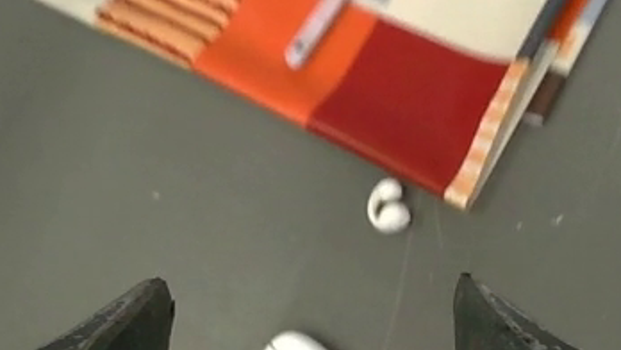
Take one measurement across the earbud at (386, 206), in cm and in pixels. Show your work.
Actual span ≈ 2.8 cm
Endpoints: (379, 182), (394, 232)
Span in pixels = √((394 - 379)² + (232 - 182)²) = 52 px
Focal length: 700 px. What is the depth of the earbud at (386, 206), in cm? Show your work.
Distance = focal length · actual span / span in pixels = 700 · 2.8 / 52 = 37.7 cm
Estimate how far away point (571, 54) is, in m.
0.372
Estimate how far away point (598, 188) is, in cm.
35.8
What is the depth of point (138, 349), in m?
0.123
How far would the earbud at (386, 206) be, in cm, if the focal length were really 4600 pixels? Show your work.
Distance = focal length · actual span / span in pixels = 4600 · 2.8 / 52 = 247.7 cm
